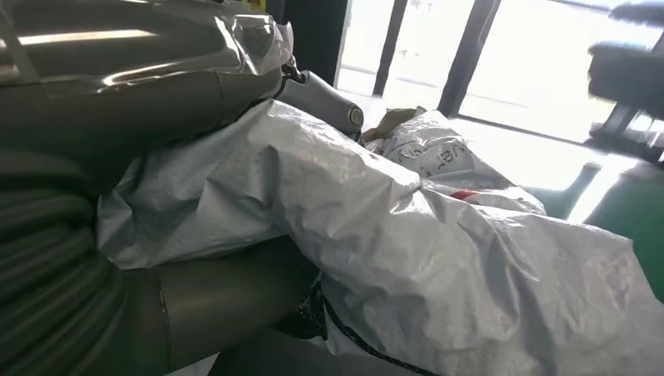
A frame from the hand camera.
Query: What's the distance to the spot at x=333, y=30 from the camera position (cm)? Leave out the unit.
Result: 26.1
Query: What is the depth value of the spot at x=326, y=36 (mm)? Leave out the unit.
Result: 265
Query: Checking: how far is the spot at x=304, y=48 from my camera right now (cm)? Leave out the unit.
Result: 27.3
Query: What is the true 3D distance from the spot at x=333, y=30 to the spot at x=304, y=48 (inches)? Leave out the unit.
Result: 1.1
